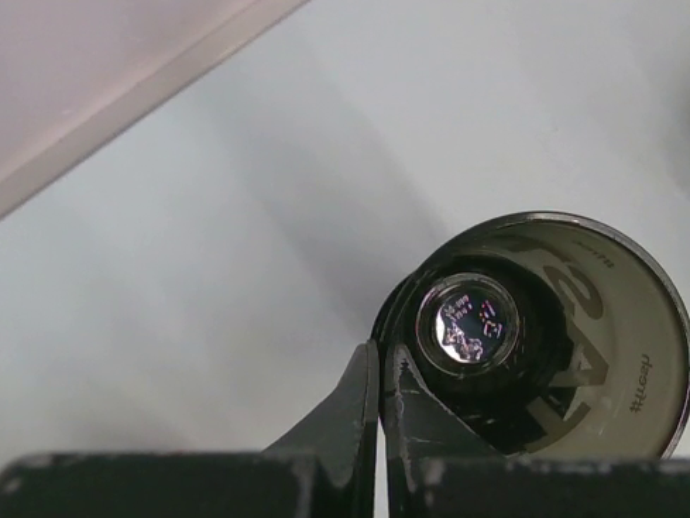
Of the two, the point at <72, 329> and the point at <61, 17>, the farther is the point at <72, 329>.
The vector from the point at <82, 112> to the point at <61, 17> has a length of 3 inches.
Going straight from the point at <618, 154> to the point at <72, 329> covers 16 inches.
